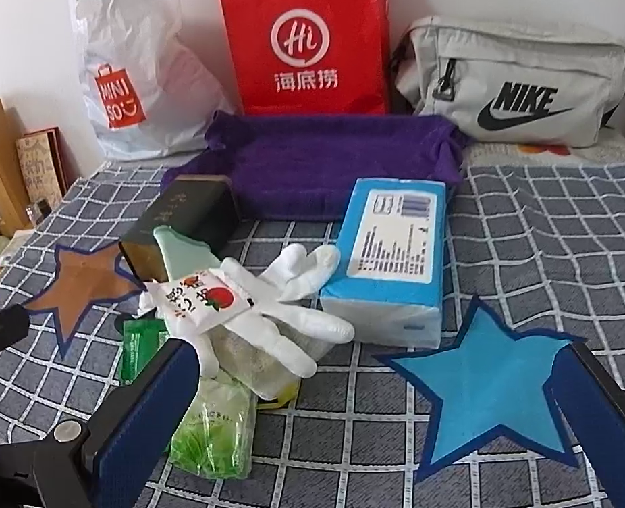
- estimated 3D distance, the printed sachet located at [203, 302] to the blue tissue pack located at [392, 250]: 15 cm
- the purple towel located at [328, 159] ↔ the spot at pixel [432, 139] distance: 14 cm
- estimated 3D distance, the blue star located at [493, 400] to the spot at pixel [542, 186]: 31 cm
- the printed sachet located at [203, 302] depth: 29 cm
